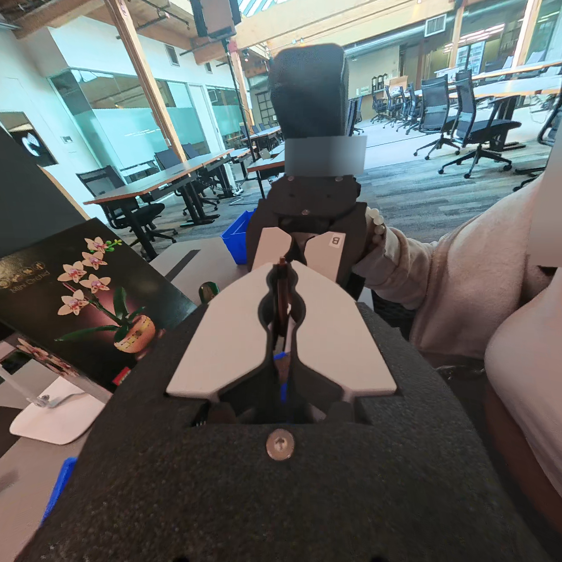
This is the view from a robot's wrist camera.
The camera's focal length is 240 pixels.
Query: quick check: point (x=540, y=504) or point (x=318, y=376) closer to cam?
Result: point (x=318, y=376)
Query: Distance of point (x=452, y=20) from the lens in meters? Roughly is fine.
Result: 4.9 meters
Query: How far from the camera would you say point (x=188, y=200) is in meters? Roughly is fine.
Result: 3.3 meters
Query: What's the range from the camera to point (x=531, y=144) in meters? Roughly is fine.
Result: 3.1 meters
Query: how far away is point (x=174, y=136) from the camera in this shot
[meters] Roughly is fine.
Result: 4.2 meters
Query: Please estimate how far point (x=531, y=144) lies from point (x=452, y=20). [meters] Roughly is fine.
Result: 4.1 meters
